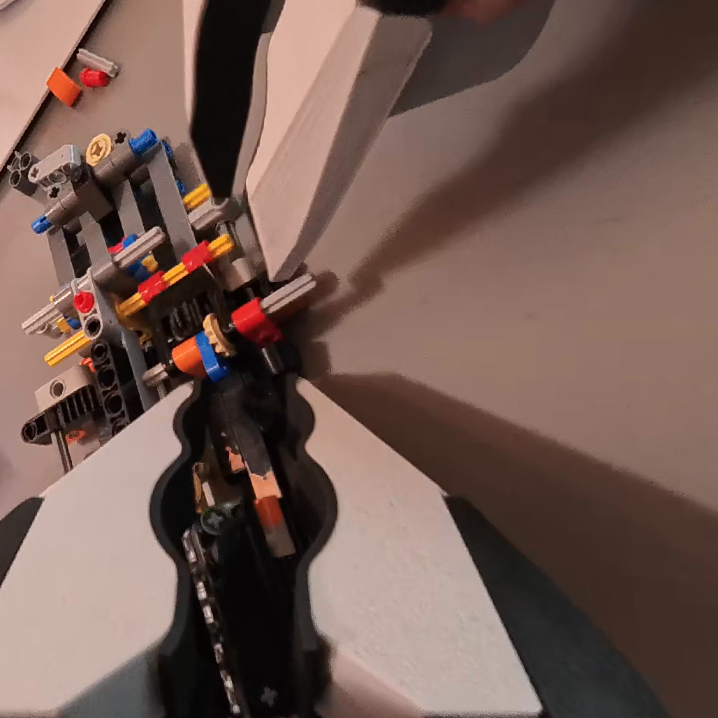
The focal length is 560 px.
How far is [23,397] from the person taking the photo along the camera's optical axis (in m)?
0.201

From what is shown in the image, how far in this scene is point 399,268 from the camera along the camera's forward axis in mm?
160

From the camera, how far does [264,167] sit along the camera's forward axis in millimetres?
119

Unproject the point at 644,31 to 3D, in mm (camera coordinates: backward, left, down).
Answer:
(-153, -59, -69)

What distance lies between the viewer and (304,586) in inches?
2.90

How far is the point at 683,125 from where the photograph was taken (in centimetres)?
14.5

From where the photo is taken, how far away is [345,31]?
96 mm

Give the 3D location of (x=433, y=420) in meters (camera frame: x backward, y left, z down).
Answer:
(-0.147, -0.017, 0.017)

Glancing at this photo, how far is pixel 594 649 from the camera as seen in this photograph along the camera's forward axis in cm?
7.2

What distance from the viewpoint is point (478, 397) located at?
0.144 metres

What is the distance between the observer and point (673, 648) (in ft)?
0.392
